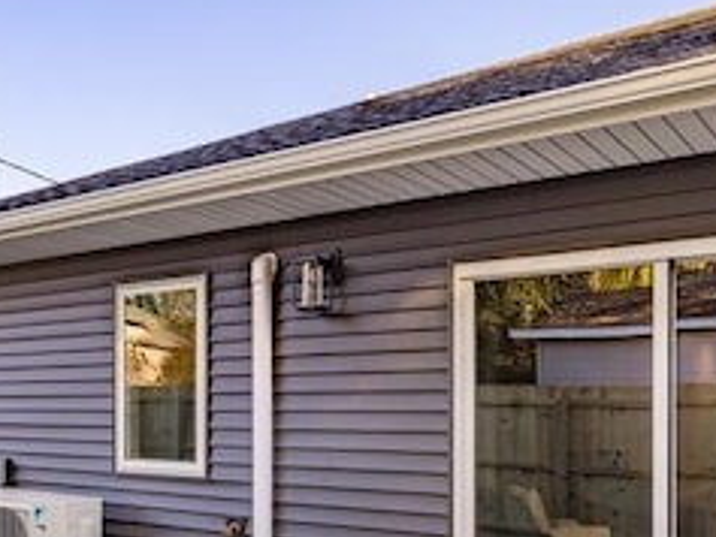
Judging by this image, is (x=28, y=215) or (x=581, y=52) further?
(x=581, y=52)

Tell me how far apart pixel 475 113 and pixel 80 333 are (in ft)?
9.91

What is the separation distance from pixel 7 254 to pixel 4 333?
25.8 inches

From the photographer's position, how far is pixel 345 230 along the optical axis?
464cm

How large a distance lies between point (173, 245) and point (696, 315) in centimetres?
270

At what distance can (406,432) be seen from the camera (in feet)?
14.2

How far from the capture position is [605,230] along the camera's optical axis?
4.03 meters

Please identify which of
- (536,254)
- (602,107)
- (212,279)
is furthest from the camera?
(212,279)

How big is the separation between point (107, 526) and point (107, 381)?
0.89 metres

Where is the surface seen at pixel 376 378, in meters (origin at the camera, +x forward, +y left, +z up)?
(4.46, -0.08, -0.54)

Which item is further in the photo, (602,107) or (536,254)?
(536,254)

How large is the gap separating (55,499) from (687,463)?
3212 millimetres

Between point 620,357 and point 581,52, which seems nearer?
point 620,357

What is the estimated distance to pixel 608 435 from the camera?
394cm

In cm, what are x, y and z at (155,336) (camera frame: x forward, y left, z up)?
(520, 119, -39)

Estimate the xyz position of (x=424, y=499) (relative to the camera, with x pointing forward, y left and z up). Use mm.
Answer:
(4238, -303, -1082)

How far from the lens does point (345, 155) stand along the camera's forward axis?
386 cm

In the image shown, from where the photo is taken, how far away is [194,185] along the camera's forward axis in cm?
424

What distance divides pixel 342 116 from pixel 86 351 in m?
2.09

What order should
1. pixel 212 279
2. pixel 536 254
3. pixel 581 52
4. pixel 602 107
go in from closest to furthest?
pixel 602 107 → pixel 536 254 → pixel 212 279 → pixel 581 52

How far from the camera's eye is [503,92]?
12.9 feet

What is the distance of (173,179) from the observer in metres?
4.28

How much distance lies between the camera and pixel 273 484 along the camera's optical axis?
464 centimetres
